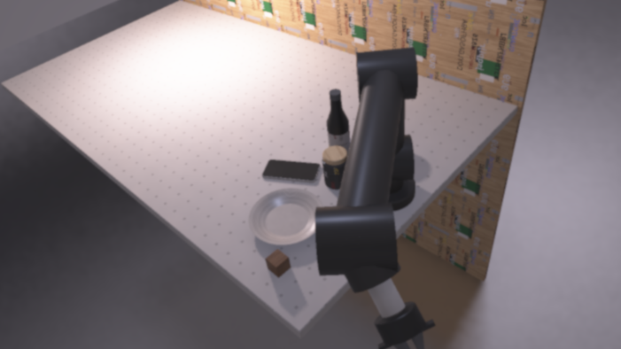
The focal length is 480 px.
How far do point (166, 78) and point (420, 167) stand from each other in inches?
41.96

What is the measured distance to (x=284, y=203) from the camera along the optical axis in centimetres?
124.2

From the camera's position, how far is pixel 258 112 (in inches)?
62.12

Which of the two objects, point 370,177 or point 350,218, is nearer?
point 350,218

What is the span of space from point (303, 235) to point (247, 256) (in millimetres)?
142

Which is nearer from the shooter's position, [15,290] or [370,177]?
[370,177]

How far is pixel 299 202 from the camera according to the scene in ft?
4.05

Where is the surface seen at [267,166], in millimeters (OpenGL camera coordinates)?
(-124, 22, -1352)

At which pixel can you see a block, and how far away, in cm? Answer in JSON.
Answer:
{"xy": [278, 263], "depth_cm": 105.8}

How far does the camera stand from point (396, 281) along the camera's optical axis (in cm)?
207.4

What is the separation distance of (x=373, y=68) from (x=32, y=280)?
6.936 feet

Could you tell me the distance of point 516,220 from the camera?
2.25m

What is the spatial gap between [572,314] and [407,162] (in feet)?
4.06

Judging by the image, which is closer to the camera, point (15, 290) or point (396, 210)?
point (396, 210)

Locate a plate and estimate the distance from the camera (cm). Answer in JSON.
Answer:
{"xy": [284, 216], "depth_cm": 120.8}

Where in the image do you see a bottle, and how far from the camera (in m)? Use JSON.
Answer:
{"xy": [337, 122], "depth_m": 1.229}

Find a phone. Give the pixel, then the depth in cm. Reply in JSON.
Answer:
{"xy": [291, 171], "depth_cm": 132.7}

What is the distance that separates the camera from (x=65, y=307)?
2138 mm

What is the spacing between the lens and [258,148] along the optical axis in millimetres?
1433

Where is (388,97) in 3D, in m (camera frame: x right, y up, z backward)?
(0.149, 0.147, -0.913)

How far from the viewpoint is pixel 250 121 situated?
1.54 meters
